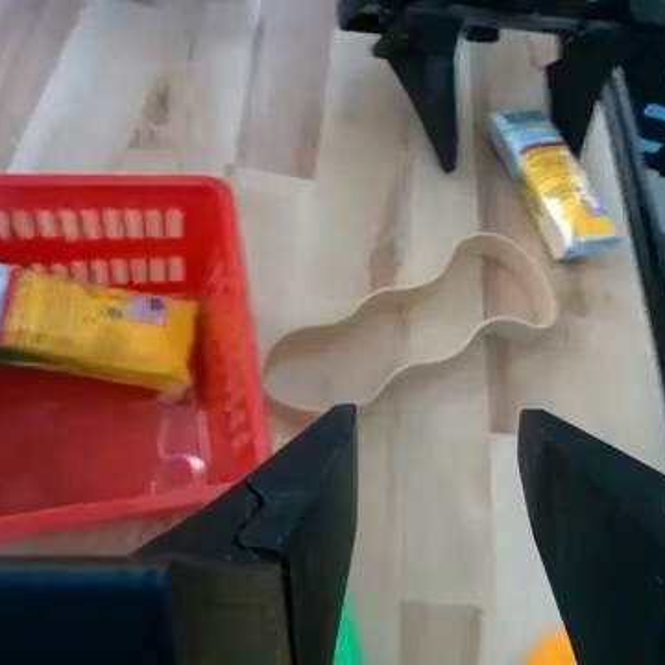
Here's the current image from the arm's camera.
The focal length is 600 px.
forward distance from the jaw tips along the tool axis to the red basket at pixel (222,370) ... 9.2 cm
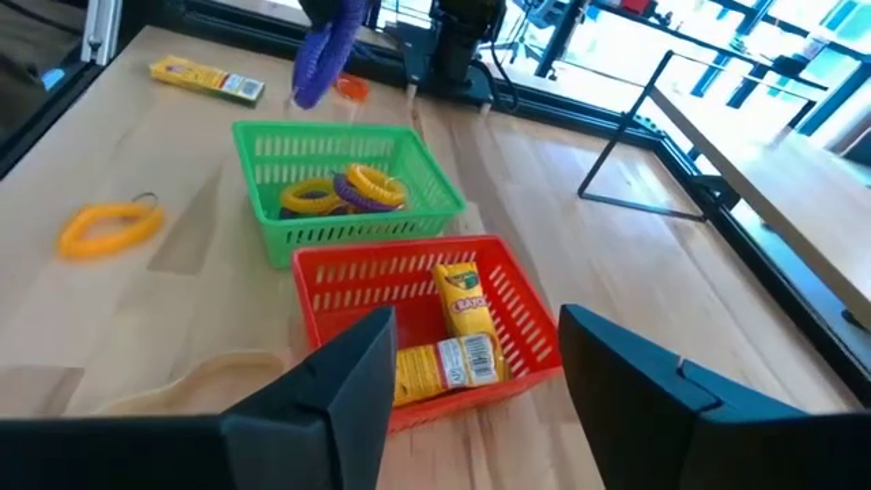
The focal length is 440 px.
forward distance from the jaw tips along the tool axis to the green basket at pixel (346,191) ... 22.4 cm
